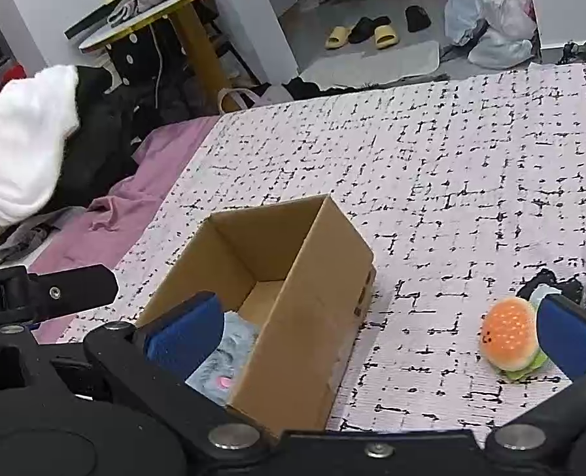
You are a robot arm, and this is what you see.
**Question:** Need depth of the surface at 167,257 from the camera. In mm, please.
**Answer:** about 629 millimeters

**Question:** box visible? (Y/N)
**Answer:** Y

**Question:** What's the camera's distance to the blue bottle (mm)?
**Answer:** no blue bottle in view

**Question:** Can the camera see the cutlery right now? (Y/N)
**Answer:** N

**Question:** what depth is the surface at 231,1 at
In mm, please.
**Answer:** about 1783 millimeters

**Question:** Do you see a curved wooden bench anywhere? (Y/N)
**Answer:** N

